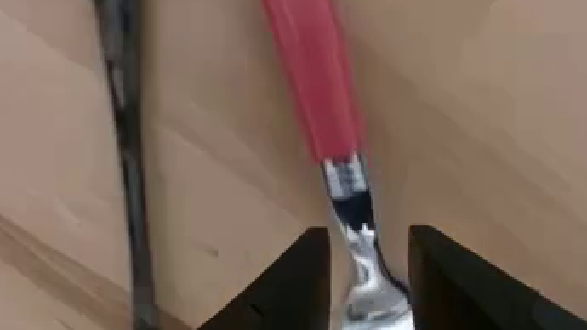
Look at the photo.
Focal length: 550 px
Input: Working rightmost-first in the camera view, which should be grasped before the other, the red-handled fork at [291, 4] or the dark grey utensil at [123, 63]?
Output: the red-handled fork
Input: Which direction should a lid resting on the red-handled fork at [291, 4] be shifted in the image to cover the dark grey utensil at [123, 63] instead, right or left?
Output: left
